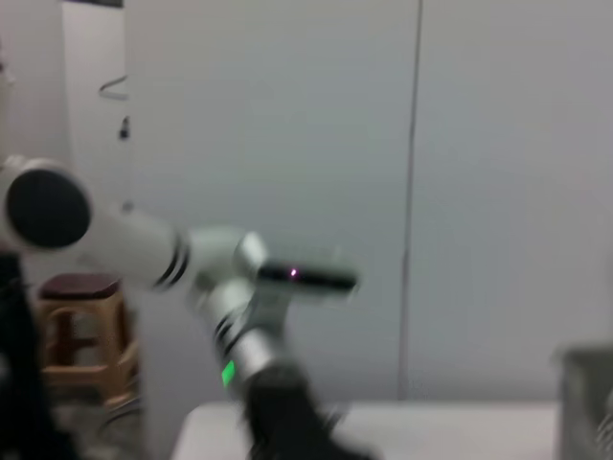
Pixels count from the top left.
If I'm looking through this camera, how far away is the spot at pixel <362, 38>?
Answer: 0.730 metres
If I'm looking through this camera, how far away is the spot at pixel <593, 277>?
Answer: 0.783 metres
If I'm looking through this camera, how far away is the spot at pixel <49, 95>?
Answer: 2.093 metres
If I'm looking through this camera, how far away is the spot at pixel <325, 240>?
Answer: 0.806 metres
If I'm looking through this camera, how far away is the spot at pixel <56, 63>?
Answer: 2.064 metres
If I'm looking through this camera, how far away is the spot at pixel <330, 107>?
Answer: 0.756 metres
